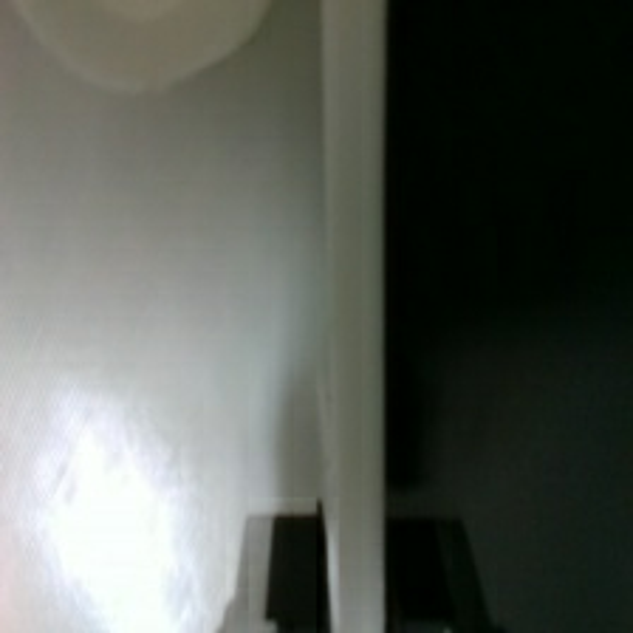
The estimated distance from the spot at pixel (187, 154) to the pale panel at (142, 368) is 22mm.
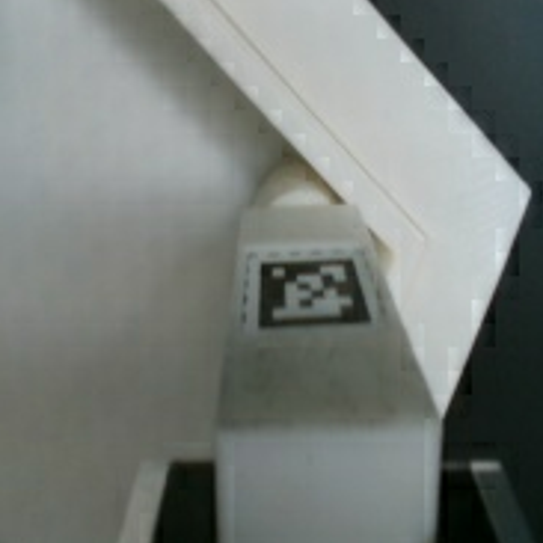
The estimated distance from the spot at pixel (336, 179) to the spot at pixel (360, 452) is 68mm.
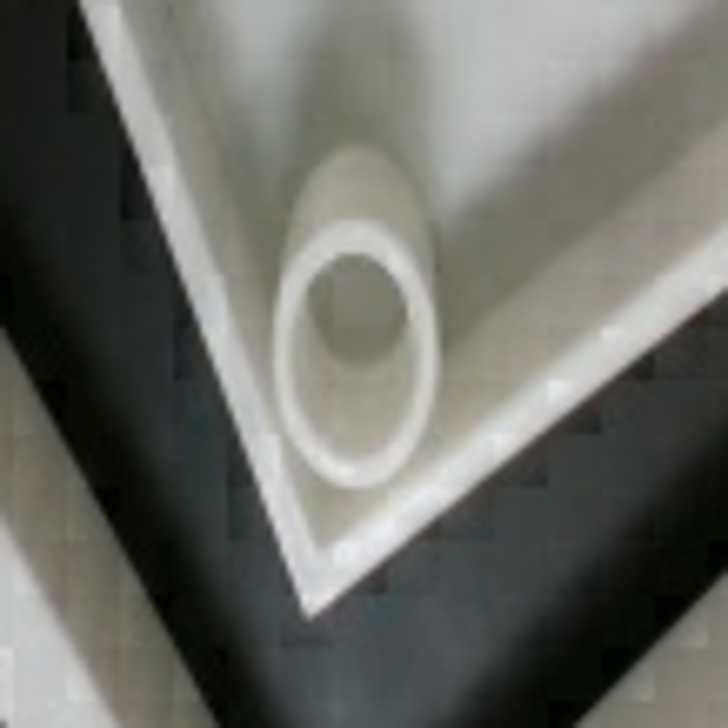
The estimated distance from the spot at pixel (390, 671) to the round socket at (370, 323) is 51mm.
